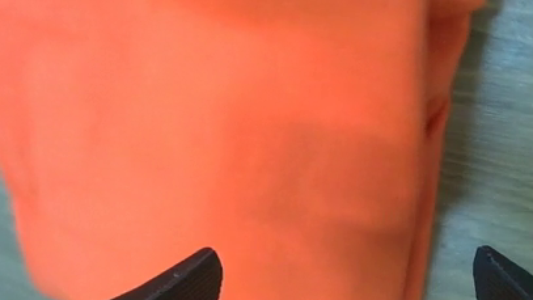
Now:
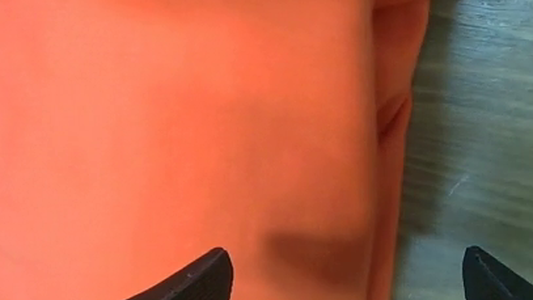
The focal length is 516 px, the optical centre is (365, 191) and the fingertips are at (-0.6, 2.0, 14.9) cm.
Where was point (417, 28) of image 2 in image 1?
[458, 39]
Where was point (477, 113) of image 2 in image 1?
[505, 112]
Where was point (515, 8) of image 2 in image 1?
out of view
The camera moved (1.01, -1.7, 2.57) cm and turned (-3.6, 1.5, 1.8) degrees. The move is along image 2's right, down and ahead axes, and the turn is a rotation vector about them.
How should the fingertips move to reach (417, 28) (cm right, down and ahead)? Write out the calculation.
In image 1: (458, 39)
Lens distortion: small
Without the rotation = (458, 39) rotated by (3.6, -1.5, -1.8) degrees = (441, 1)
Parallax in y = 1 − 28 = -27 px
Pixels from centre = 1 − 191 = -190 px
Depth = (focal length × move down − pixels from centre × move ahead) ÷ parallax = (516 × (-1.7) − (-190) × 2.57) ÷ (-27) = (-877.2 − (-488.3)) ÷ (-27) = -388.9 ÷ (-27) = 14.4 cm
Right of the camera = (x − centre x) × depth ÷ focal length = (417 − 365) × 14.4 ÷ 516 = 1.5 cm
Down from the camera = (y − centre y) × depth ÷ focal length = (28 − 191) × 14.4 ÷ 516 = -4.5 cm
From the fingertips = (right, down, depth) − fingertips = (1.5, -4.5, 14.4) − (-0.6, 2.0, 14.9) = (2.1, -6.5, -0.5) cm
Would the fingertips close on that exact spot? no
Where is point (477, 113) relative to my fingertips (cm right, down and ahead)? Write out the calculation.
In image 1: (505, 112)
Lens distortion: small
Without the rotation = (505, 112) rotated by (3.6, -1.5, -1.8) degrees = (489, 75)
Parallax in y = 75 − 113 = -38 px
Pixels from centre = 75 − 191 = -116 px
Depth = (focal length × move down − pixels from centre × move ahead) ÷ parallax = (516 × (-1.7) − (-116) × 2.57) ÷ (-38) = (-877.2 − (-298.12)) ÷ (-38) = -579.08 ÷ (-38) = 15.2 cm
Right of the camera = (x − centre x) × depth ÷ focal length = (477 − 365) × 15.2 ÷ 516 = 3.3 cm
Down from the camera = (y − centre y) × depth ÷ focal length = (113 − 191) × 15.2 ÷ 516 = -2.3 cm
From the fingertips = (right, down, depth) − fingertips = (3.3, -2.3, 15.2) − (-0.6, 2.0, 14.9) = (3.9, -4.3, 0.3) cm
Would the fingertips close on that exact spot? no
